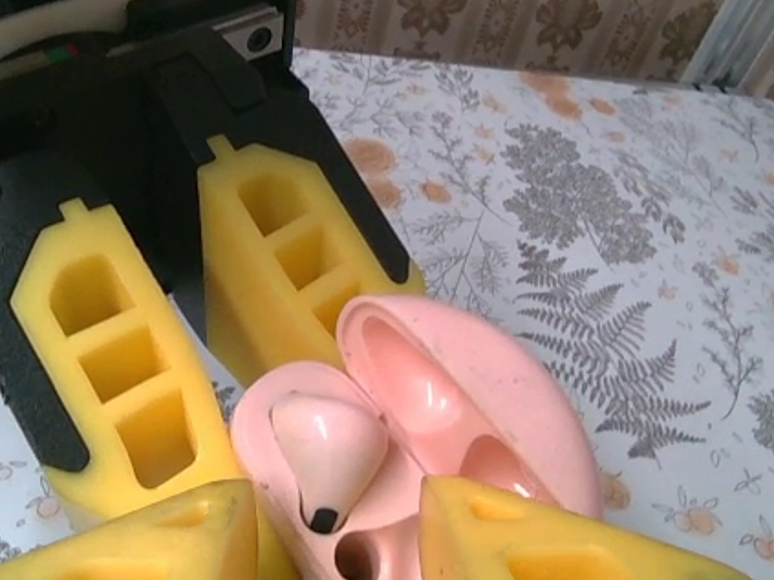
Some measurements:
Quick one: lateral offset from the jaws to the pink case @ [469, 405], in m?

Right: 0.017 meters

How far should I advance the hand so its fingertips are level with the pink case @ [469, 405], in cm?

About 0.7 centimeters

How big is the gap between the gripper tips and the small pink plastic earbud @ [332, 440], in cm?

About 0.9 centimeters

